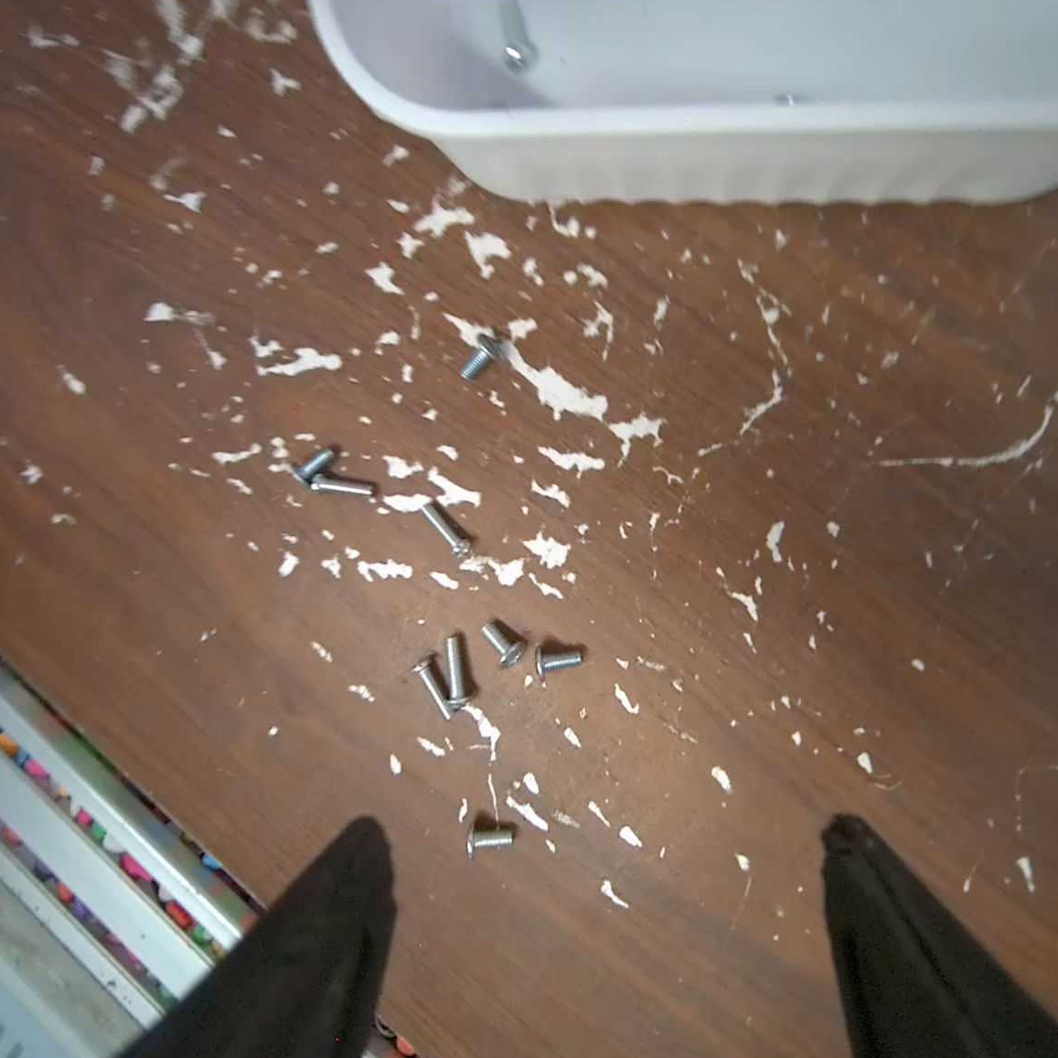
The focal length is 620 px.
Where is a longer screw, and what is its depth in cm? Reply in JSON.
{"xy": [441, 520], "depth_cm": 22.6}
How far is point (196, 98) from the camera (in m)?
0.247
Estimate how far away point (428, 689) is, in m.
0.225
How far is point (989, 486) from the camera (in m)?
0.199
